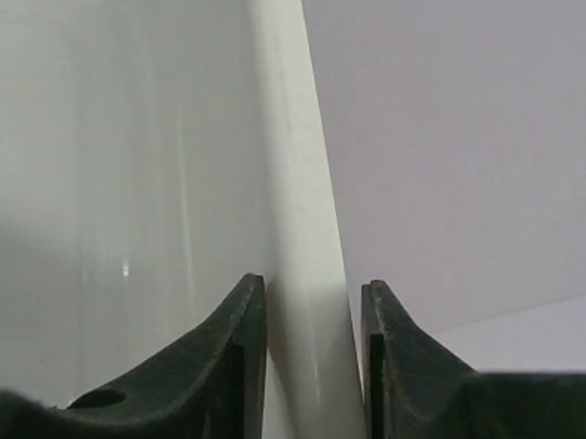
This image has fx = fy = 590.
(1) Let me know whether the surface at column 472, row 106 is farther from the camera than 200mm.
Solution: yes
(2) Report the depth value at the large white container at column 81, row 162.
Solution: about 255mm
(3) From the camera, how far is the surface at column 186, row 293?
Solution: about 249mm
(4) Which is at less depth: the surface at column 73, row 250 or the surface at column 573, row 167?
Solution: the surface at column 73, row 250
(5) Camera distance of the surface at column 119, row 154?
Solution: about 258mm
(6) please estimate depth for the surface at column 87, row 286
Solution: about 247mm
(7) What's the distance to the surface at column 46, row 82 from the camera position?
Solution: about 257mm
